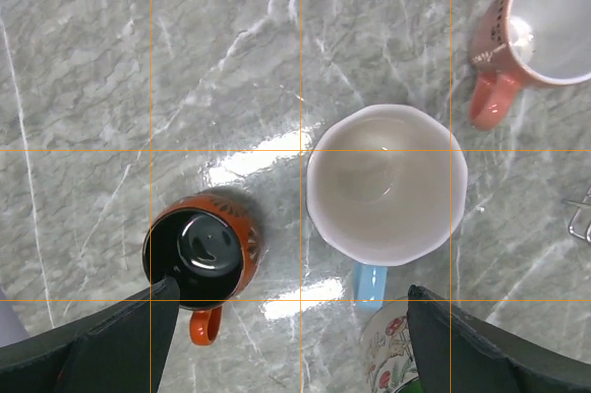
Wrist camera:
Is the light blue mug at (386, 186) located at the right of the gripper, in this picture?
Yep.
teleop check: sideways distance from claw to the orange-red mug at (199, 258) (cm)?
left: 8.2
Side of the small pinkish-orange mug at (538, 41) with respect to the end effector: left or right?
right
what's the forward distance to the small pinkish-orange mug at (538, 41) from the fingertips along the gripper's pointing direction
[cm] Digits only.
21.0
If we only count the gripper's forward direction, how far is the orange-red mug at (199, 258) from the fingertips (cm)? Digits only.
11.2
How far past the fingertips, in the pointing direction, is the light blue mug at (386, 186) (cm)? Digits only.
15.4
